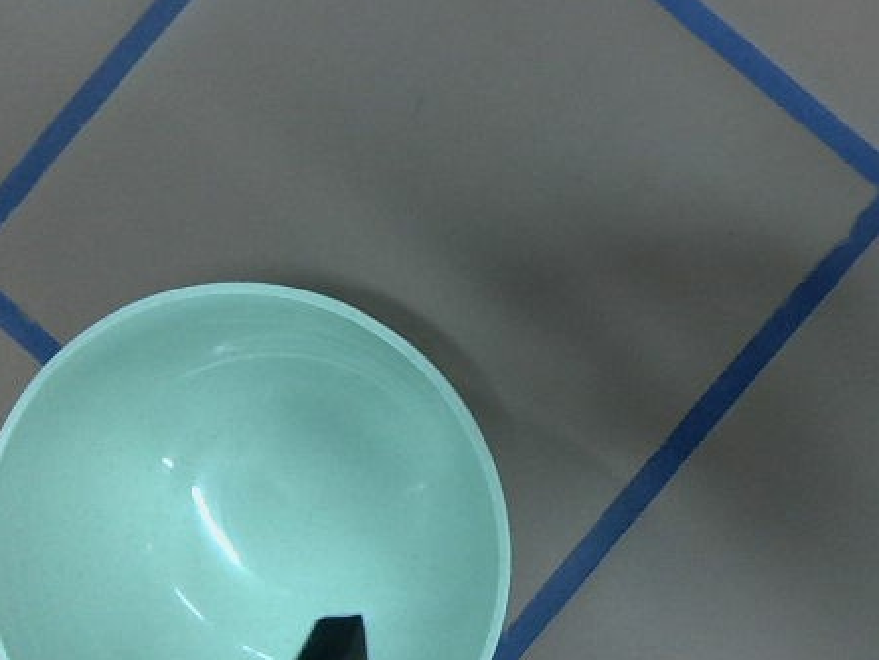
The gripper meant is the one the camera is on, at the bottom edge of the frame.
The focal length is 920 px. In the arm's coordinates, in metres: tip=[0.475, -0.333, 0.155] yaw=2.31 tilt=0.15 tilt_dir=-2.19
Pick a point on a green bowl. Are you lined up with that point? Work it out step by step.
Green bowl: pixel (238, 465)
Spot straight below the gripper: (625, 484)
Error right in the picture ~ -0.129 m
Error up in the picture ~ 0.010 m
Picture right, in the arm's axes = (cos(yaw), sin(yaw)) = (cos(2.31), sin(2.31)) = (-0.674, 0.739)
Picture up, in the arm's axes = (-sin(yaw), cos(yaw)) = (-0.739, -0.674)
Move = error right * picture right + error up * picture up = -0.129 * (-0.674, 0.739) + 0.010 * (-0.739, -0.674) = (0.080, -0.102) m
Goal = tip + move = (0.475, -0.333) + (0.080, -0.102) = (0.555, -0.435) m
Length of the move = sqrt(0.080**2 + (-0.102)**2) = 0.130 m
Lined up (within 0.02 m)? 0.130 >= 0.02, so no
